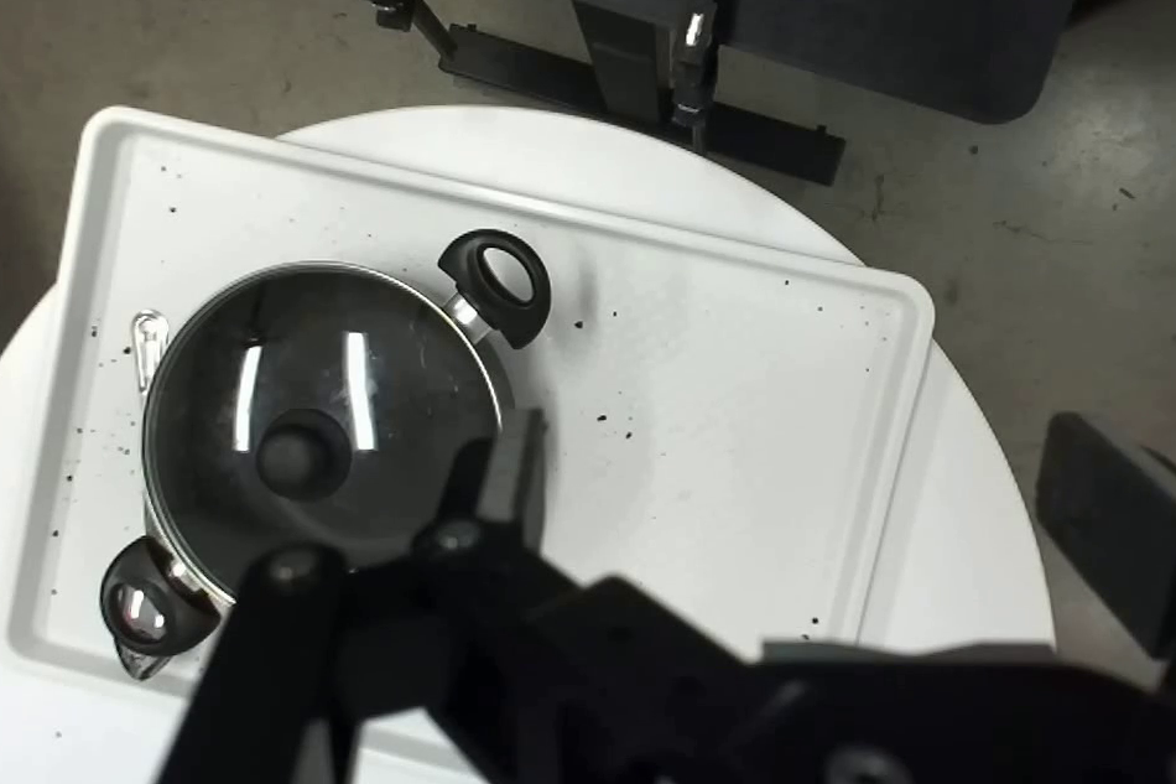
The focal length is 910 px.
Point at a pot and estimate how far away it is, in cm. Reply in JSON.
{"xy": [327, 380], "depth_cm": 71.5}
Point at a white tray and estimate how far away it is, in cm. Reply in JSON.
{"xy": [723, 390], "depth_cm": 69.4}
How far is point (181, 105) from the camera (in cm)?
166.7
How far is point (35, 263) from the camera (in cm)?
170.8
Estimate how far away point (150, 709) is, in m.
0.758
